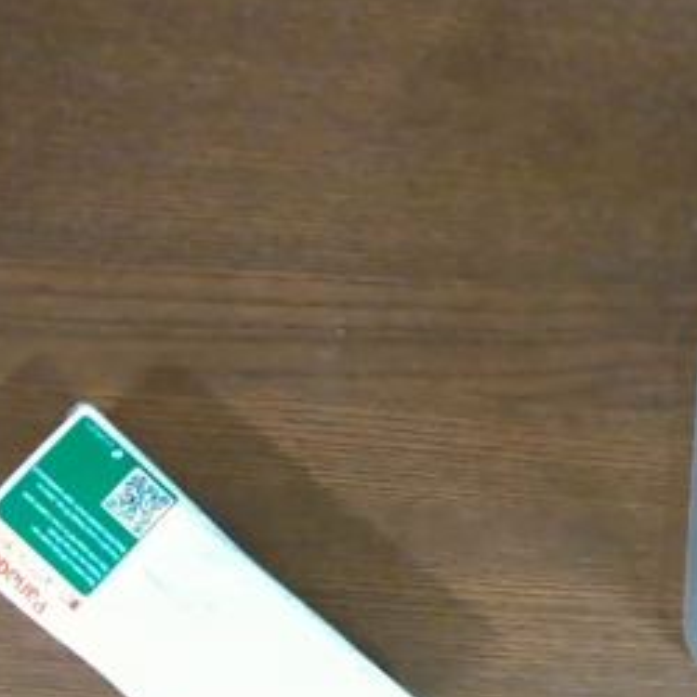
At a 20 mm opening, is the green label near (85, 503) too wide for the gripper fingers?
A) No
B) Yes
B
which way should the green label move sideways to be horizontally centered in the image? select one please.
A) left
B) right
B
